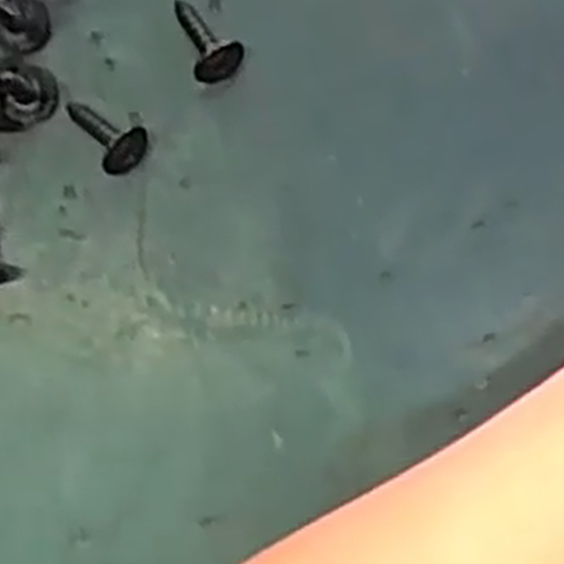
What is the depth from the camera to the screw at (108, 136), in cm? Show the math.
Edge pixels: (65, 107), (149, 141)
Actual size across the view ≈ 2.2 cm
Size in the image = √((149 - 65)² + (141 - 107)²) = 91 px
Focal length ≈ 1170 px
Distance from the camera = focal length · actual size / size in the image = 1170 · 2.2 / 91 = 28.3 cm
